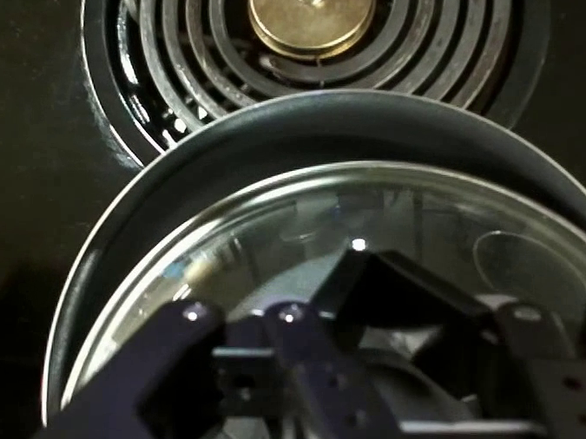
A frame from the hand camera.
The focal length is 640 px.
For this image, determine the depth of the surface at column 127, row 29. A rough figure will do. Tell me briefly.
Maybe 325 mm.

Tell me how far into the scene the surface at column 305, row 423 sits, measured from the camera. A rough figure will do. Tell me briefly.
Estimated at 94 mm.

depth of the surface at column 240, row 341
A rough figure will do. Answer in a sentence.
The camera is 115 mm from the surface at column 240, row 341.

